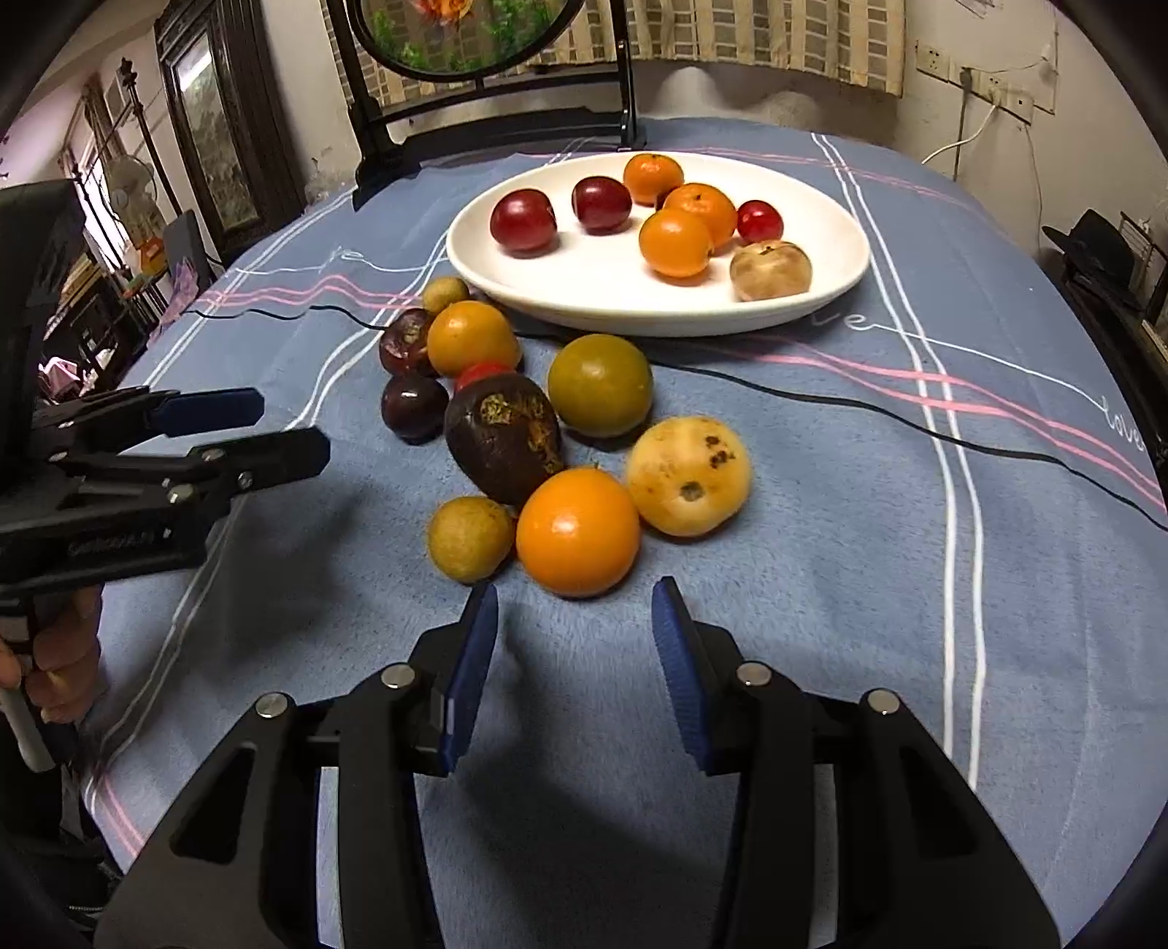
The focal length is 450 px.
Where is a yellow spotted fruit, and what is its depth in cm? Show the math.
Pixel: (688, 477)
Endpoints: (663, 419), (715, 529)
Size in pixels = sqrt((715 - 663)**2 + (529 - 419)**2) = 122 px
Physical size ~ 3.6 cm
Distance = focal length * physical size / size in pixels = 450 * 3.6 / 122 = 13.3 cm
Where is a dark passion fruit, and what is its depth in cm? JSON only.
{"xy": [504, 439], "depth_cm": 13.3}
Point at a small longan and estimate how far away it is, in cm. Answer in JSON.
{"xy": [469, 539], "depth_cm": 13.2}
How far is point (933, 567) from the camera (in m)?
0.117
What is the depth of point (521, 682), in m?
0.120
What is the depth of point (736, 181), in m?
0.274
